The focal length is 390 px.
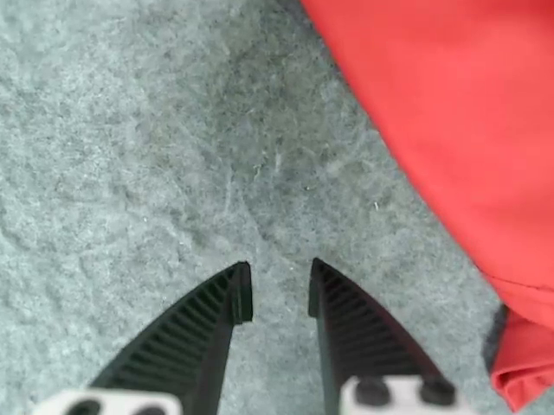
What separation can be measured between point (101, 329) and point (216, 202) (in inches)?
3.33

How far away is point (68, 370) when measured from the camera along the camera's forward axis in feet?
0.639

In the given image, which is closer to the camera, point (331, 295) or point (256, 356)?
point (331, 295)

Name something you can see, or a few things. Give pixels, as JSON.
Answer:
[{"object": "red shirt", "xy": [451, 111]}]

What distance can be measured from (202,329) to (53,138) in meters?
0.111

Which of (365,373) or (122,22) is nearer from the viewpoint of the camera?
(365,373)

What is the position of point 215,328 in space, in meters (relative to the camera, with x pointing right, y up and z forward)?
(-0.013, -0.031, 0.100)

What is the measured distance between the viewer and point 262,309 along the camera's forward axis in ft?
0.592

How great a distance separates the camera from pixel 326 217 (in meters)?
0.168

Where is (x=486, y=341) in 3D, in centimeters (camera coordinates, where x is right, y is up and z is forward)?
(10.1, -6.4, 18.4)

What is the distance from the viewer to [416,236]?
0.169 m

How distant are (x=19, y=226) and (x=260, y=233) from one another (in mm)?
105

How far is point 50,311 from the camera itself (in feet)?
0.604

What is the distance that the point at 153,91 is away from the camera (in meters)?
0.155

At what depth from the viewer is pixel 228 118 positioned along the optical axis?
15.7 centimetres

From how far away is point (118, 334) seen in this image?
0.186 meters

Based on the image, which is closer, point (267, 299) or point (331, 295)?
point (331, 295)

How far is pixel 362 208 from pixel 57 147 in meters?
0.128
